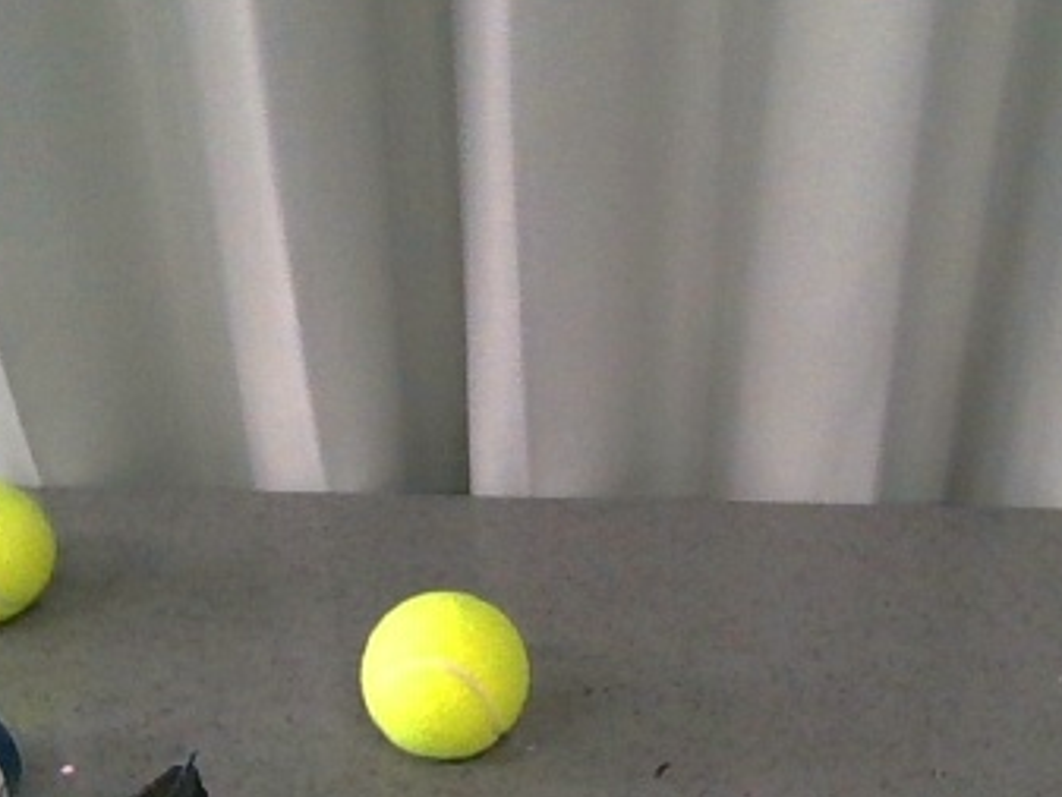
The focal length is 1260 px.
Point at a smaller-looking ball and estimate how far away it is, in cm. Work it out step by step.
Position in the image: (449, 672)
Opposite edges: (360, 675), (531, 675)
Span in pixels = 531 - 360 = 171 px
Real span ≈ 6.8 cm
Depth = focal length × real span / span in pixels = 1260 × 6.8 / 171 = 50.1 cm
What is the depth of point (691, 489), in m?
0.76
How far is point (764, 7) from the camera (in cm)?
60.9
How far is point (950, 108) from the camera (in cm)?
63.2
